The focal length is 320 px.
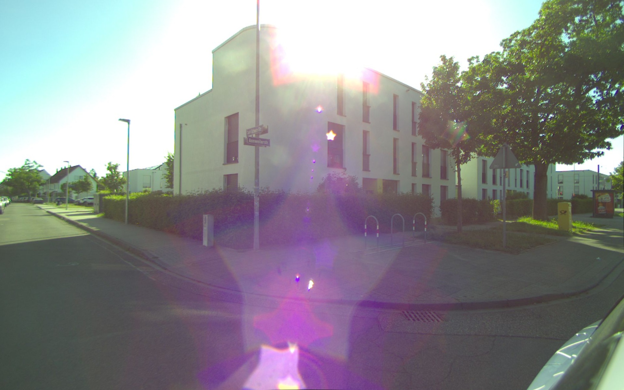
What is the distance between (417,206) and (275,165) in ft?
21.8

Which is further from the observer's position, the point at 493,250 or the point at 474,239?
the point at 474,239

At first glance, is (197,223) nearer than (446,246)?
No

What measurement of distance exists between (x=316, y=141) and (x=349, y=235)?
6.56 m

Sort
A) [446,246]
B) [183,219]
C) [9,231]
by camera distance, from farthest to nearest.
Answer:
[9,231]
[183,219]
[446,246]

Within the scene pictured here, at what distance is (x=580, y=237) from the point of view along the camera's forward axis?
39.9 ft

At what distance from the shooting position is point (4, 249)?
897 centimetres

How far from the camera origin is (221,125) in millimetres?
16638

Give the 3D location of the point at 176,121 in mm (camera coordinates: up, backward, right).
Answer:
(4450, -21242, -8656)

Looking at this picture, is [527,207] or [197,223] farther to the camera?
[527,207]

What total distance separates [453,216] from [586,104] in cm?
980

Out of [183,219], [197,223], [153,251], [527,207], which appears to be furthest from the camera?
[527,207]

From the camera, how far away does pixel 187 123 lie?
65.5 ft

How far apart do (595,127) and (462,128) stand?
13.3m

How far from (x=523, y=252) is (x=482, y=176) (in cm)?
2557

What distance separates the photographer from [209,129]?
17.7 metres

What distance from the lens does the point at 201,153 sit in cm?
1837

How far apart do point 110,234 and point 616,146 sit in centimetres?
2940

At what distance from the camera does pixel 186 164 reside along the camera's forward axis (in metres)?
19.9

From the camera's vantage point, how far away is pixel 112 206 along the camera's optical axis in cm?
2073

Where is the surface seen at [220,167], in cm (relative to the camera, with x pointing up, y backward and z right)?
(117, -1660, -449)

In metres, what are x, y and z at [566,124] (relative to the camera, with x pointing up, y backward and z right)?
(3.79, -19.05, 15.26)

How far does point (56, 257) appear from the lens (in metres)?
7.98
